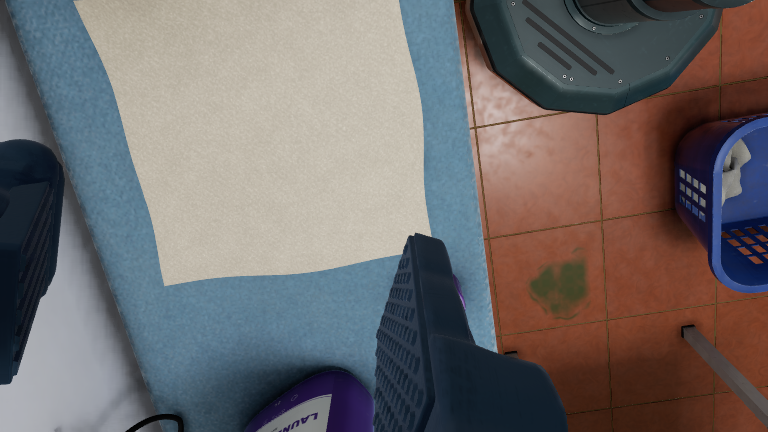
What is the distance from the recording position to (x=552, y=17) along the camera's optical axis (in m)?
1.066

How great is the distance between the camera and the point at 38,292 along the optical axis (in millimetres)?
112

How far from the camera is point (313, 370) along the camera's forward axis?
590 millimetres

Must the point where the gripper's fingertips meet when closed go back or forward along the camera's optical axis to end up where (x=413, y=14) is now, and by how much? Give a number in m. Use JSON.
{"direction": "forward", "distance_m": 0.332}

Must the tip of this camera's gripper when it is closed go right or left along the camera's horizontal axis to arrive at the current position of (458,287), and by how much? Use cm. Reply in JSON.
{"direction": "right", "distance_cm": 7.2}

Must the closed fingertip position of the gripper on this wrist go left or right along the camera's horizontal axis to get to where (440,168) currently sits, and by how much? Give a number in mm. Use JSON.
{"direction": "right", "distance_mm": 53}

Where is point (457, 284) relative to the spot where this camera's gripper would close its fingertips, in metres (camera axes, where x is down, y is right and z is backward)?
(0.050, 0.072, -0.390)

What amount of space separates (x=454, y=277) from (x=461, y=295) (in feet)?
0.103

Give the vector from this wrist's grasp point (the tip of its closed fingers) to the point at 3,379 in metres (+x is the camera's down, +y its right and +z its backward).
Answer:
(0.010, -0.068, 0.051)

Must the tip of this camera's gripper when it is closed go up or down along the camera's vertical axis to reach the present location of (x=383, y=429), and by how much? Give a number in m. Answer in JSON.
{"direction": "down", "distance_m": 0.022}

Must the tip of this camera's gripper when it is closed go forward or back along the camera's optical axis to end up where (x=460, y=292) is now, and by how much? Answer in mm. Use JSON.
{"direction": "forward", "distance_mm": 377}

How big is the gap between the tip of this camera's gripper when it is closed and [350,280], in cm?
41.7

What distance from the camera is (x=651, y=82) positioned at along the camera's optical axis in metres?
1.119

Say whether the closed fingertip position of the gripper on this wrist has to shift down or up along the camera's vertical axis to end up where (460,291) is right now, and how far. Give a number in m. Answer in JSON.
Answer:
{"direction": "down", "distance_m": 0.056}

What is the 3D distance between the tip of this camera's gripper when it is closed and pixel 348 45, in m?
0.383

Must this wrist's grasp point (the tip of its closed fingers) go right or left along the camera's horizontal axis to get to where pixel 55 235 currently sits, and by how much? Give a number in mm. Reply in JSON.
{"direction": "left", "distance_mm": 75}

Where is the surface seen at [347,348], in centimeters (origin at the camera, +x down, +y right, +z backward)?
(14.5, -4.0, -58.1)

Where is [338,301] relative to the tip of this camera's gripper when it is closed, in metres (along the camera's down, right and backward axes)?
(0.072, -0.050, -0.420)
